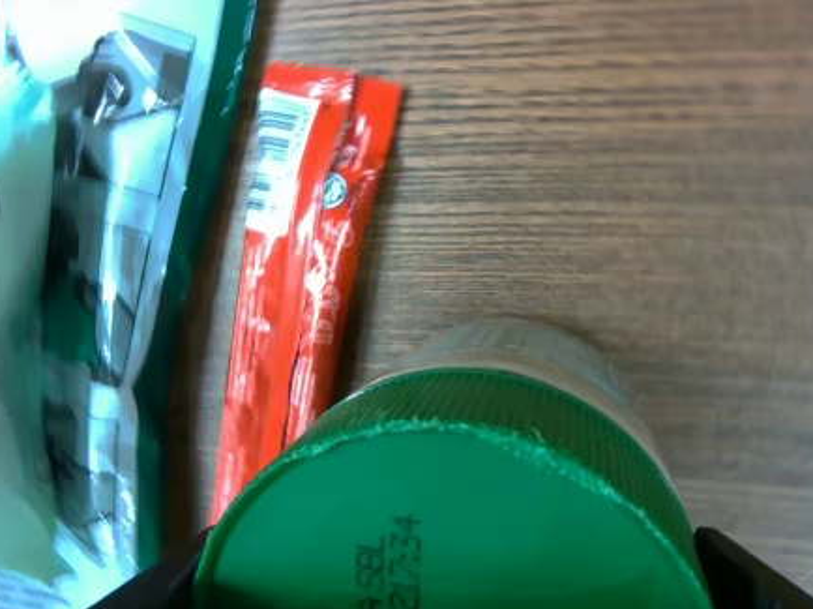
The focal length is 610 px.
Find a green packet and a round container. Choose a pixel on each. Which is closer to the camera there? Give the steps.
Green packet: pixel (137, 66), depth ≈ 13.9 cm
Round container: pixel (458, 540), depth ≈ 6.7 cm
Depths: 6.7 < 13.9
Closer to the camera: round container
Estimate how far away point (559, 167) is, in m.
0.14
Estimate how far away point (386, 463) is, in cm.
6.7
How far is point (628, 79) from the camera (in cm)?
13.4
